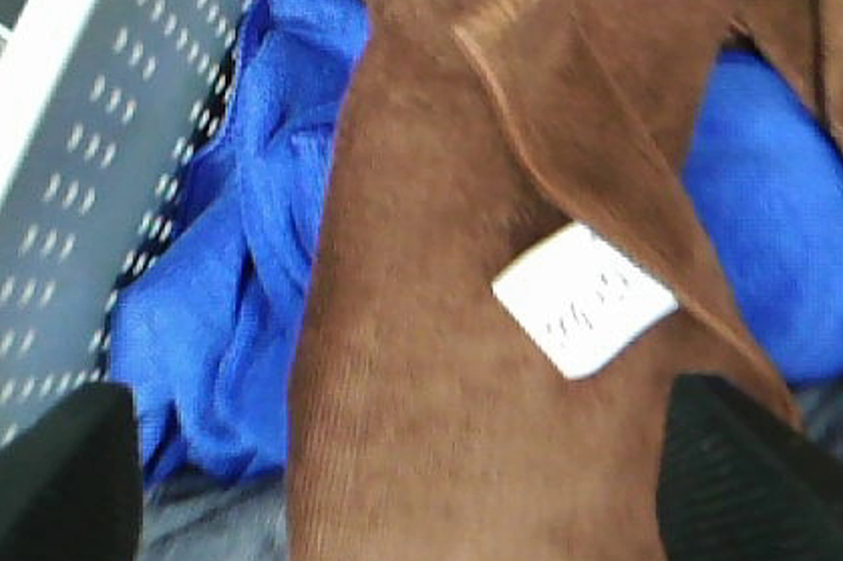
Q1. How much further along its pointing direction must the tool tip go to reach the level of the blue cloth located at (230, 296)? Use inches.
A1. roughly 4.6 inches

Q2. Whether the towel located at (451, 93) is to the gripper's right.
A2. yes

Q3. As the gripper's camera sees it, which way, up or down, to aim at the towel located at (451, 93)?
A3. up

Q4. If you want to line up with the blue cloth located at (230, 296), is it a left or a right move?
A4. left

